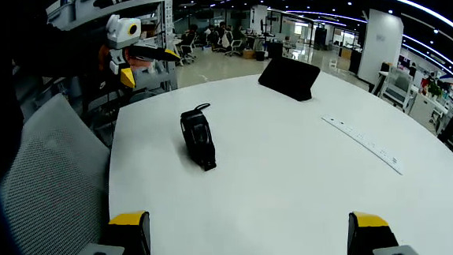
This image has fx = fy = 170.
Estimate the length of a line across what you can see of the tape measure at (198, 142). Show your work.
Actual size ≈ 10.8 cm
Endpoints: (194, 108), (201, 166)
Size in the image = sqrt((201 - 194)^2 + (166 - 108)^2) = 58 px
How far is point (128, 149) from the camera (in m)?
0.333
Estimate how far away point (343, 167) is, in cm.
30.3
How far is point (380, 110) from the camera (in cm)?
55.9
